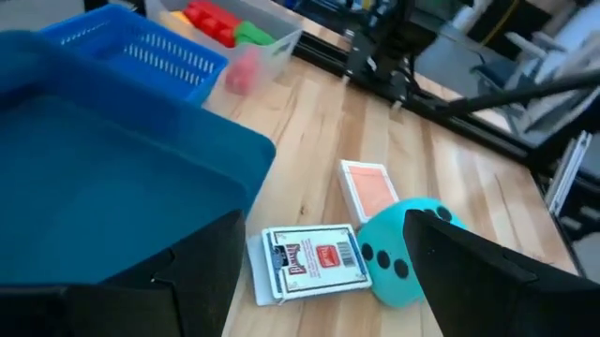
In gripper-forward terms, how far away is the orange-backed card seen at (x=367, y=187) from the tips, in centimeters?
24.4 centimeters

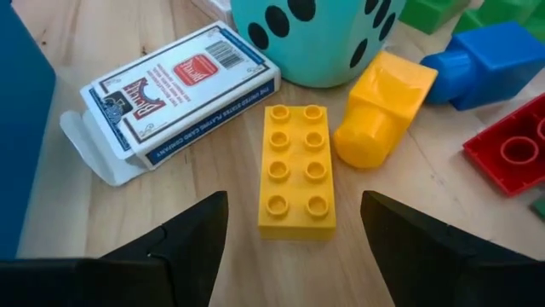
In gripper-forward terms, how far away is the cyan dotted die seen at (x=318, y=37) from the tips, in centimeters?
5.1 centimeters

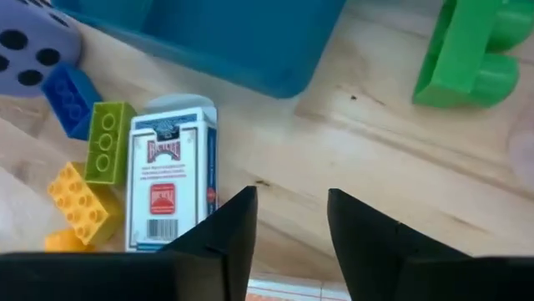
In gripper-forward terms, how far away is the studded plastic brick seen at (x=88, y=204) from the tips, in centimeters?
8.6 centimeters

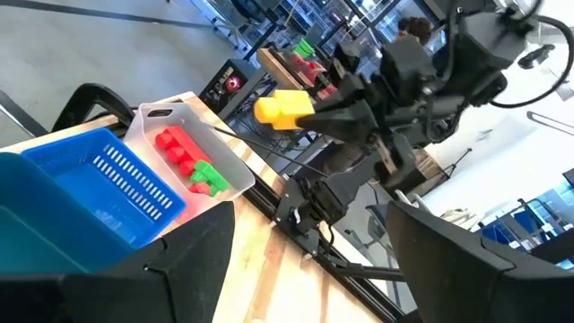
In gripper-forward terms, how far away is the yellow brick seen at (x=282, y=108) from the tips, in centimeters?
21.5 centimeters

